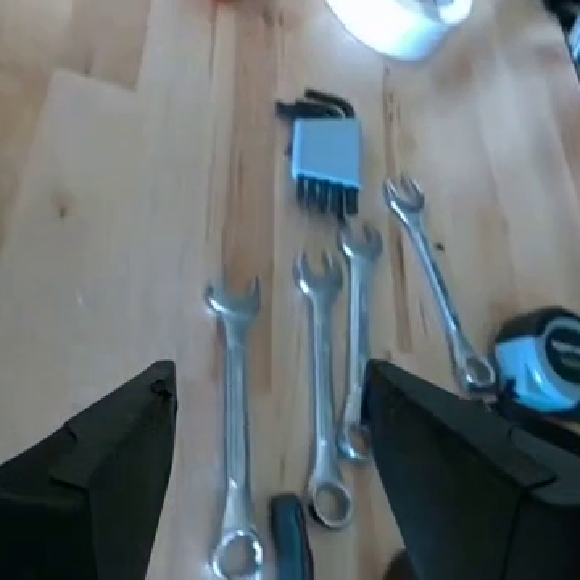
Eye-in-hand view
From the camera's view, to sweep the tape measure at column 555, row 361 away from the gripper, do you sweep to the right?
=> yes
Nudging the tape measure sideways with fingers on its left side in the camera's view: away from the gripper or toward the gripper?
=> away from the gripper
